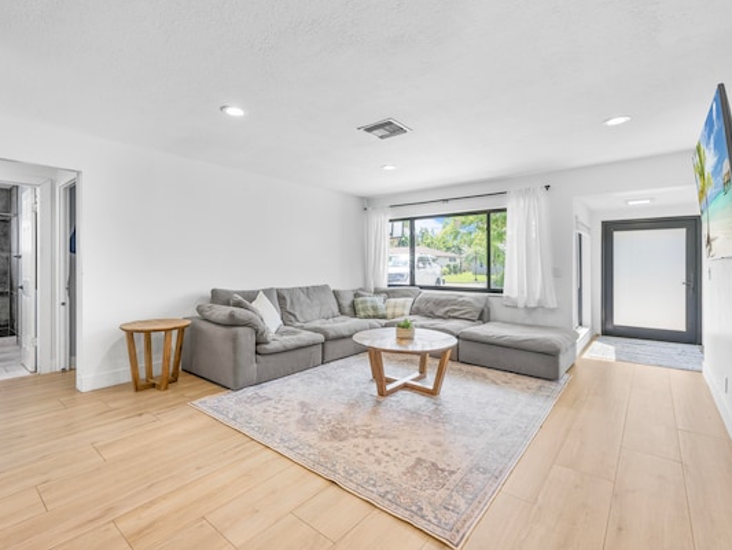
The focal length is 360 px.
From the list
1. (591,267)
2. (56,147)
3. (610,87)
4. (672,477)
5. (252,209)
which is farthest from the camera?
(591,267)

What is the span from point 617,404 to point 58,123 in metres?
5.39

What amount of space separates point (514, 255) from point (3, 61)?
5108 mm

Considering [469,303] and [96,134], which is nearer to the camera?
[96,134]

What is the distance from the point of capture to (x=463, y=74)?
231 centimetres

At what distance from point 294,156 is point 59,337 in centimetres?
333

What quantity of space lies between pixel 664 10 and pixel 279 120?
252 centimetres

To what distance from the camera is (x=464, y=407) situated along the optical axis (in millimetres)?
3060

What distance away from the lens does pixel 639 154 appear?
13.0 ft

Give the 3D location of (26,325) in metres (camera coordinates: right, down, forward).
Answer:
(-4.04, 0.60, 4.32)

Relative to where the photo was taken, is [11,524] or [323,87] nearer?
[11,524]

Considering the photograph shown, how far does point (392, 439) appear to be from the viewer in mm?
2512

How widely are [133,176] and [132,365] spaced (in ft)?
6.20

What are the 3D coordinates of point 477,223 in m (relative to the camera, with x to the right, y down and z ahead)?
(1.71, -0.79, 5.62)

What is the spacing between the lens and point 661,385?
3.65 meters

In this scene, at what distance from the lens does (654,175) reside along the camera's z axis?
13.3 ft

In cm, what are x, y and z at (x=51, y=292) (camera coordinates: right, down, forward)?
(-354, 19, 408)

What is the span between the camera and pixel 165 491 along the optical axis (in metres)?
1.96

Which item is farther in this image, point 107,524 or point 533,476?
point 533,476

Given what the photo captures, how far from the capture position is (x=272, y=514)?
5.86ft

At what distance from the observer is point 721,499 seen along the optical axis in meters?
1.91

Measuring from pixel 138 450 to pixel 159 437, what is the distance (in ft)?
0.58

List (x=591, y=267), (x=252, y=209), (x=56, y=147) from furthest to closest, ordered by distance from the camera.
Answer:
(x=591, y=267)
(x=252, y=209)
(x=56, y=147)
